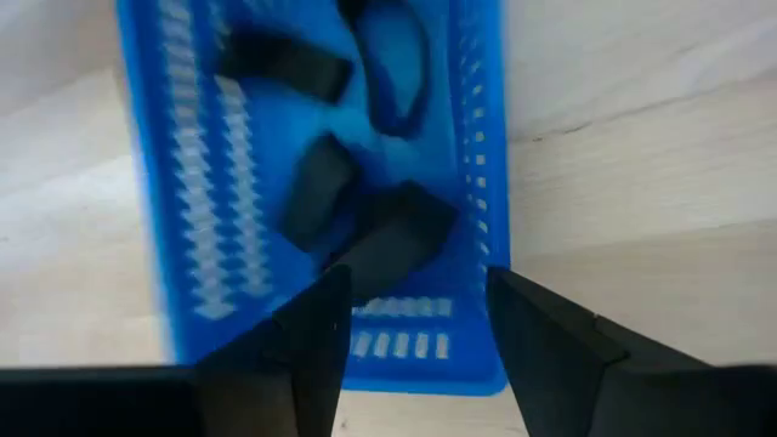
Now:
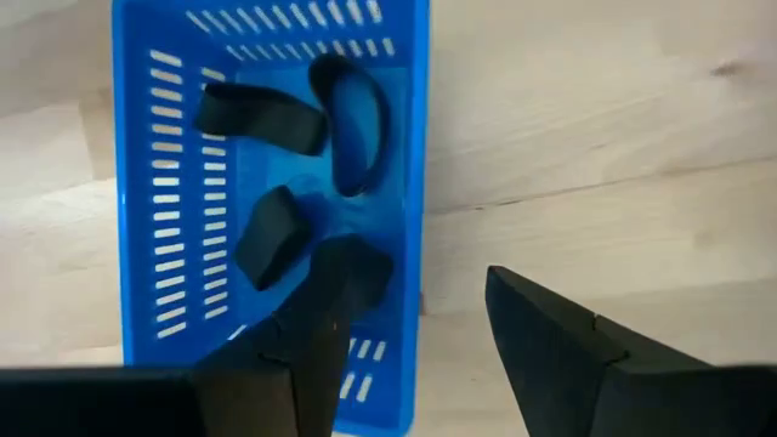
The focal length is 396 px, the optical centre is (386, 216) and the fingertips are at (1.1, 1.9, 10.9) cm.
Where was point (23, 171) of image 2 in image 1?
[72, 147]
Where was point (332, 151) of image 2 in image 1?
[366, 91]
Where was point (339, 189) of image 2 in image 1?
[383, 131]
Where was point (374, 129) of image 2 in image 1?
[415, 62]
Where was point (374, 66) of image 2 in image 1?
out of view
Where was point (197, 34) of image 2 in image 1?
out of view
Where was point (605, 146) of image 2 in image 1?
[692, 48]
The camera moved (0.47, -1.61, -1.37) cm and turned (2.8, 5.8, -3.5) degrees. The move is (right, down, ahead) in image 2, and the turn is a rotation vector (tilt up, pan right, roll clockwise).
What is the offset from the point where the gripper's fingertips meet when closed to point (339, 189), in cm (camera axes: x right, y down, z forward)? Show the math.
Match in image 1: (383, 131)
Lens distortion: small
Corrected for the turn = (383, 131) rotated by (-2.8, -5.8, 3.5) degrees = (348, 149)
Parallax in y = 149 − 189 = -40 px
Pixels from centre = 149 − 216 = -67 px
Depth = (focal length × move down − pixels from centre × move ahead) ÷ parallax = (396 × (-1.61) − (-67) × (-1.37)) ÷ (-40) = (-637.56 − 91.79) ÷ (-40) = -729.35 ÷ (-40) = 18.2 cm
Right of the camera = (x − centre x) × depth ÷ focal length = (339 − 386) × 18.2 ÷ 396 = -2.2 cm
Down from the camera = (y − centre y) × depth ÷ focal length = (189 − 216) × 18.2 ÷ 396 = -1.2 cm
From the fingertips = (right, down, depth) − fingertips = (-2.2, -1.2, 18.2) − (1.1, 1.9, 10.9) = (-3.3, -3.1, 7.3) cm
Between the fingers? no
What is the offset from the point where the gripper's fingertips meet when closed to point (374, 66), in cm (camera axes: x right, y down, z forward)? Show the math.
Match in image 1: out of view, so can't triangulate
Depth by eye ≈ 17.2 cm
Right of the camera = (x − centre x) × depth ÷ focal length = (374 − 386) × 17.2 ÷ 396 = -0.5 cm
Down from the camera = (y − centre y) × depth ÷ focal length = (66 − 216) × 17.2 ÷ 396 = -6.5 cm
From the fingertips = (right, down, depth) − fingertips = (-0.5, -6.5, 17.2) − (1.1, 1.9, 10.9) = (-1.6, -8.4, 6.3) cm
Between the fingers? no
